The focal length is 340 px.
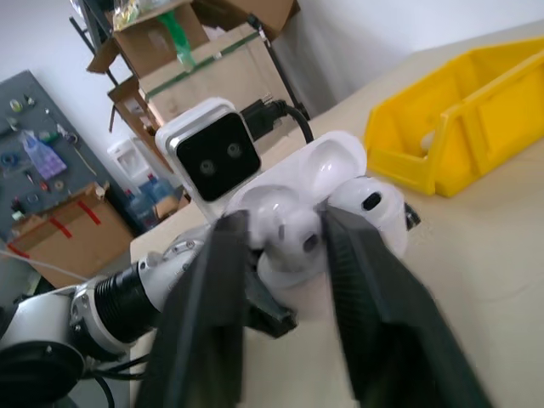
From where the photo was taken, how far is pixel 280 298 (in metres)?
0.126

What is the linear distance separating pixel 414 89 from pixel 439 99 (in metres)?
0.039

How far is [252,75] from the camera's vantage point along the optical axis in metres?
1.034

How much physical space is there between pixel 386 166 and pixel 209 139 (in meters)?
0.250

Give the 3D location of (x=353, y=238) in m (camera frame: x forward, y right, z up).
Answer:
(0.075, 0.020, -0.008)

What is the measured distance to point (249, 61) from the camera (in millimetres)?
1020

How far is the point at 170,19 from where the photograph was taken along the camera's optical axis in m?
0.898

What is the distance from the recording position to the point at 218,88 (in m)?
1.002

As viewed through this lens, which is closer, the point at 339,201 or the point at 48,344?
the point at 339,201

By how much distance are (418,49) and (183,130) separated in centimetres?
84.9

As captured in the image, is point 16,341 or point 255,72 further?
point 255,72

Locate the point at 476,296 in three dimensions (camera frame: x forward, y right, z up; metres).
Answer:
(0.225, 0.144, -0.065)

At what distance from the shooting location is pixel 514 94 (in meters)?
0.303

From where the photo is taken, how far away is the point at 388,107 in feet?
1.284

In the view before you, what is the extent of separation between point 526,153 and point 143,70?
0.911 m

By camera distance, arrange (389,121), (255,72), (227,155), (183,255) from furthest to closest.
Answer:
1. (255,72)
2. (389,121)
3. (183,255)
4. (227,155)

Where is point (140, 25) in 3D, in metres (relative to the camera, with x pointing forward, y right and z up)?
(0.896, -0.338, 0.474)

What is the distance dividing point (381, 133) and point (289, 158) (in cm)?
31.3

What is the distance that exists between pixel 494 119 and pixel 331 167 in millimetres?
272

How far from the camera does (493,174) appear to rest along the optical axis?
12.76 inches

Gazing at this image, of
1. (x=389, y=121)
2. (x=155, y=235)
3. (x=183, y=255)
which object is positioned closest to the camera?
(x=183, y=255)

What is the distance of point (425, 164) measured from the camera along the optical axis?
0.310m
